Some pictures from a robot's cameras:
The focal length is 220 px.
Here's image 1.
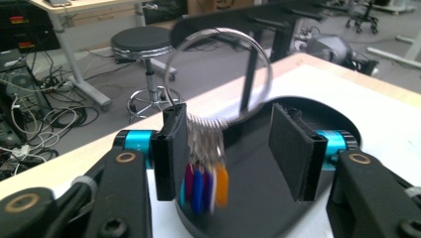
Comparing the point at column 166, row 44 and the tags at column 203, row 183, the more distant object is the point at column 166, row 44.
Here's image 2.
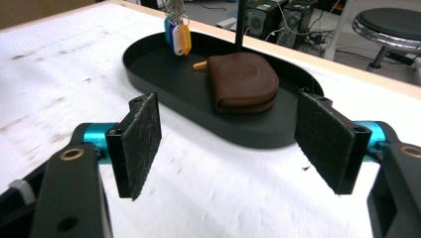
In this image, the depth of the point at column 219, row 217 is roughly 7 in.
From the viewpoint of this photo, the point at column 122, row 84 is 13 in away.
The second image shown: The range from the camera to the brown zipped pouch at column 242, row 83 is 11 in.
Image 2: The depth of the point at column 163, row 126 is 10 in.
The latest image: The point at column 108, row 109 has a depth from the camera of 11 in.
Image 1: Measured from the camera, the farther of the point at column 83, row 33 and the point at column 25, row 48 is the point at column 25, row 48.
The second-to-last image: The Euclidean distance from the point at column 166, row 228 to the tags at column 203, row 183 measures 3 in.
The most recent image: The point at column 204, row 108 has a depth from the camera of 11 in.
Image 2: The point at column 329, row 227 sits 7 in from the camera.
